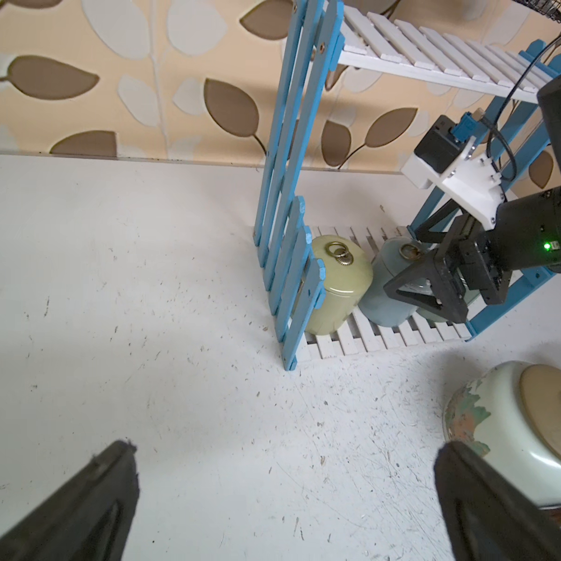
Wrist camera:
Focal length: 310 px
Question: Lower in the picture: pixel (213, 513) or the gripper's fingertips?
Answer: Pixel (213, 513).

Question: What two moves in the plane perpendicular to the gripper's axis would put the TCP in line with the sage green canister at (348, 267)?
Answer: Right by 6.2 cm; down by 5.0 cm.

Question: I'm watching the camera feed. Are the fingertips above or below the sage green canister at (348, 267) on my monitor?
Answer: Below.

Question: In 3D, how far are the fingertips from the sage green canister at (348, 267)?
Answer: About 24.8 cm.

